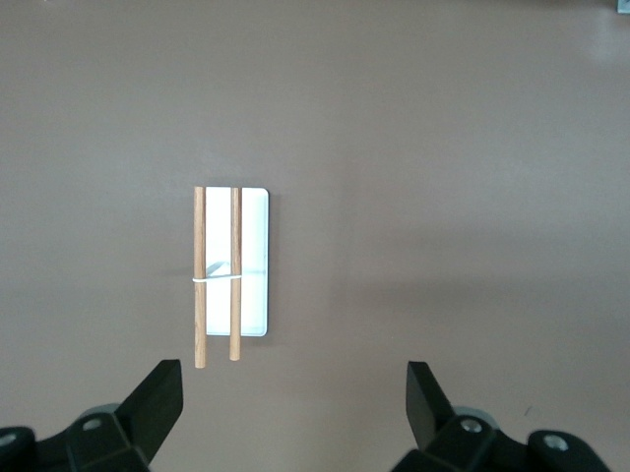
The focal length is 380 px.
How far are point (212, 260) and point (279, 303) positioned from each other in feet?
0.426

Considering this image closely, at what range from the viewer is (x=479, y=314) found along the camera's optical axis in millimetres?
633

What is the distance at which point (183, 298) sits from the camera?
632 millimetres

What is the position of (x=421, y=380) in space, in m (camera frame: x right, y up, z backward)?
(0.036, -0.049, -0.132)

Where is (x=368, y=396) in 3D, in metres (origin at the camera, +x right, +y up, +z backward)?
(0.086, -0.267, -0.647)

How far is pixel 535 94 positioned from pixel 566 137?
0.085 m

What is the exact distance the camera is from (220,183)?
614mm

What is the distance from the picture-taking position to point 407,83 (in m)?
0.599

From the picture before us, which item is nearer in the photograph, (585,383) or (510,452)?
(510,452)

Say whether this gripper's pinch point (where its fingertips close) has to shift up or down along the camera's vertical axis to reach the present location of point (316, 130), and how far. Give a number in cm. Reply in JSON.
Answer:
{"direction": "up", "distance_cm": 23.7}

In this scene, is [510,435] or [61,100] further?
[510,435]

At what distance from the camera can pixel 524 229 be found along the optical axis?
620 millimetres

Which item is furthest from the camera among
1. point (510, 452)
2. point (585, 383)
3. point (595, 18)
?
point (585, 383)

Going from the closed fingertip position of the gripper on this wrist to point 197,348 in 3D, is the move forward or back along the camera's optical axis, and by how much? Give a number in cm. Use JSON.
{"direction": "forward", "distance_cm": 34.2}

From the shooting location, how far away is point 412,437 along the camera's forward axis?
65.4 centimetres

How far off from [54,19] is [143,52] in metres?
0.144

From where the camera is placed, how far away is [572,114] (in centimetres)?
60.3

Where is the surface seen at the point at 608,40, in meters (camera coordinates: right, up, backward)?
(0.453, 0.312, -0.592)

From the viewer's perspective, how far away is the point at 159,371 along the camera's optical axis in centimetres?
13.8

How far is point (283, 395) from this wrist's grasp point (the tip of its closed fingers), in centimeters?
52.6

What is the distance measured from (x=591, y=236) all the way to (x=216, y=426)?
27.76 inches

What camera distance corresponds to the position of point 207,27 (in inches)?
23.29

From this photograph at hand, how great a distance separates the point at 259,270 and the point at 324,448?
0.331m

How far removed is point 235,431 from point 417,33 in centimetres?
71.9

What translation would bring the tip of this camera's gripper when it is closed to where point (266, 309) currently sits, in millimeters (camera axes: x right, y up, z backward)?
(-75, -51, -462)

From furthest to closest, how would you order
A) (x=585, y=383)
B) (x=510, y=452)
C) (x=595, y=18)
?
(x=585, y=383) → (x=595, y=18) → (x=510, y=452)
